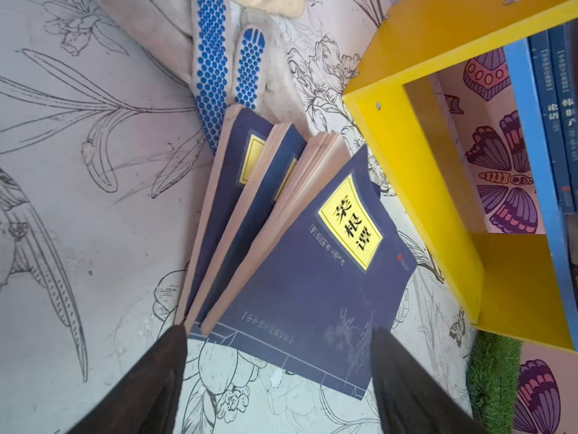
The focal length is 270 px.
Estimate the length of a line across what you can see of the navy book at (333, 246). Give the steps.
Physical size ≈ 13.8 cm
Opposite edges: (284, 369), (367, 163)
Size in the image = √((367 - 284)² + (369 - 163)²) = 222 px
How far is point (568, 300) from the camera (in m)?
0.34
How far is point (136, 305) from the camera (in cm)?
14.5
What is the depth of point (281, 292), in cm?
16.1
